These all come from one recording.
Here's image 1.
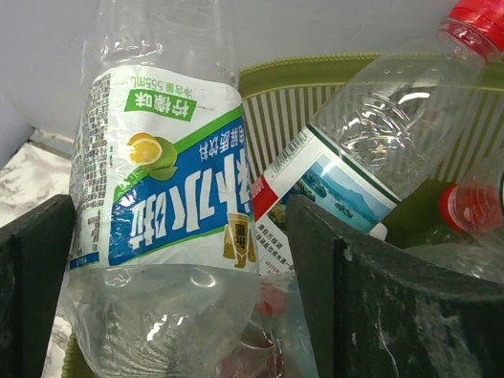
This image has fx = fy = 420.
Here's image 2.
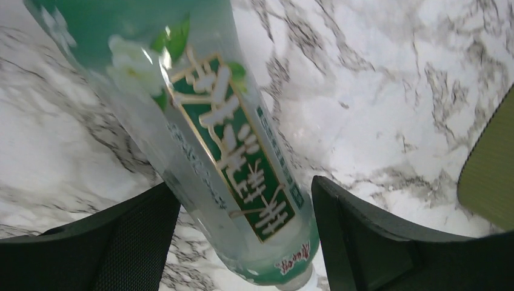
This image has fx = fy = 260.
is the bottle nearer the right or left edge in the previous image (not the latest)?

left

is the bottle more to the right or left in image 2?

left

